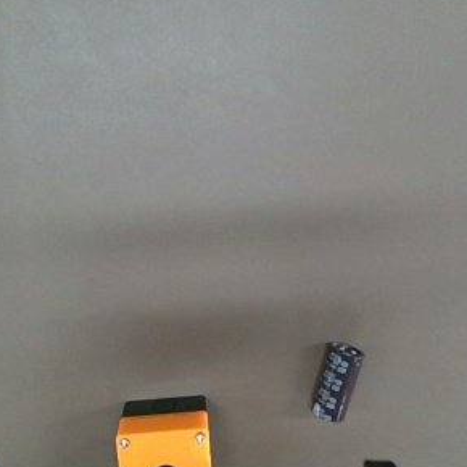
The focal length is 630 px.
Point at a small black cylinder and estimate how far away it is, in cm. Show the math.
Position in the image: (342, 359)
Opposite edges: (323, 419), (348, 344)
Size in pixels = sqrt((348 - 323)^2 + (419 - 344)^2) = 79 px
Physical size: about 6.8 cm
Distance = focal length * physical size / size in pixels = 630 * 6.8 / 79 = 54.2 cm
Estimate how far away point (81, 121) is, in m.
0.49
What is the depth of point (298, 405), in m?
0.55
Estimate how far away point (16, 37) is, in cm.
47.4
